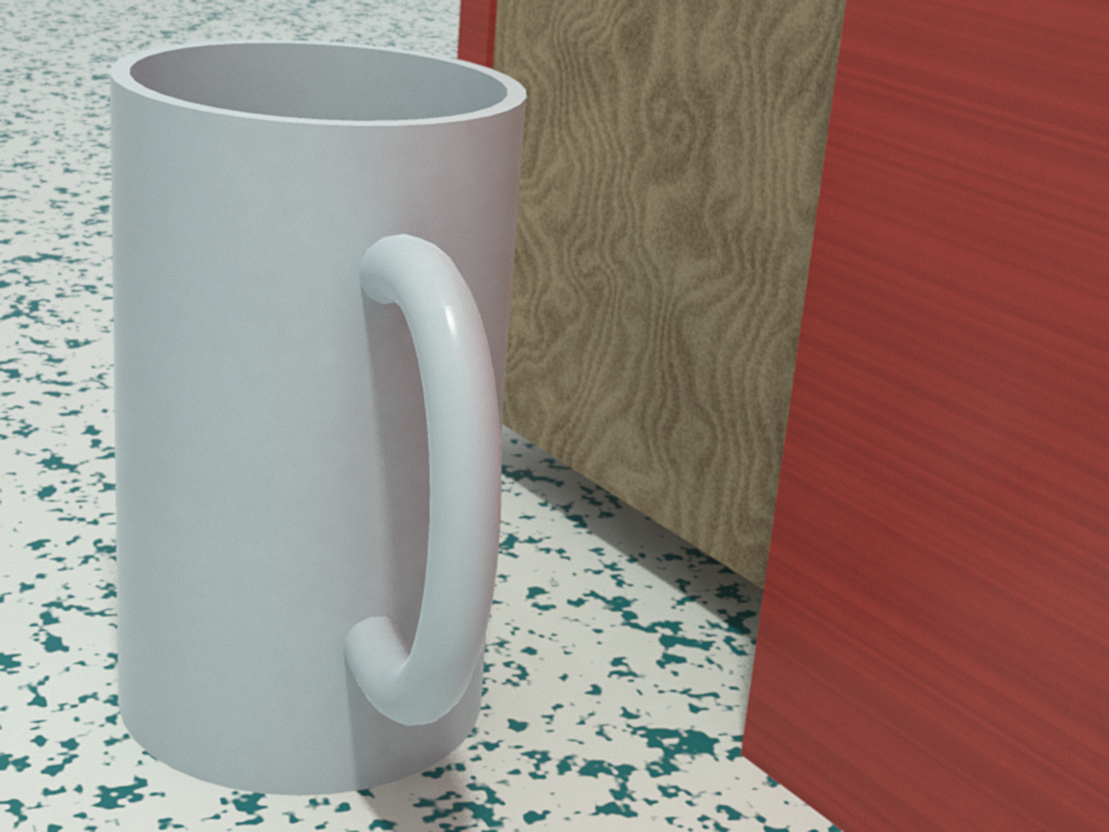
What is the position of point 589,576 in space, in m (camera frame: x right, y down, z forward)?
(0.007, 0.034, 0.374)

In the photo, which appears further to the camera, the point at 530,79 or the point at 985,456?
the point at 530,79

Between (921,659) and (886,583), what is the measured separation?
0.51 inches

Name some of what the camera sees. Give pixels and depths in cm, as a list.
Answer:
- mug (308,403): 26.5 cm

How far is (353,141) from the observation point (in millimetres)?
251

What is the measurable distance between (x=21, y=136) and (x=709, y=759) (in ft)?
1.574

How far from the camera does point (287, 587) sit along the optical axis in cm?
27.7

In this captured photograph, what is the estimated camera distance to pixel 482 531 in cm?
24.1

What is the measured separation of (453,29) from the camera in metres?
1.004

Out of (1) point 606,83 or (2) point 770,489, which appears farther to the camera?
(1) point 606,83

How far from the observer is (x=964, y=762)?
0.881ft

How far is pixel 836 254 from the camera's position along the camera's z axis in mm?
274

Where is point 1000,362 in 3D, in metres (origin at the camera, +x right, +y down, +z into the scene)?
(0.064, -0.008, 0.250)

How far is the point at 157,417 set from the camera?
274mm

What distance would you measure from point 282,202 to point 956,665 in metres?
0.123

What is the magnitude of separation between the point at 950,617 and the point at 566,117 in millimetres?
152

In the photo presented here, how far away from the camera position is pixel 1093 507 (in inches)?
9.48

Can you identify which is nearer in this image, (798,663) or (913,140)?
(913,140)
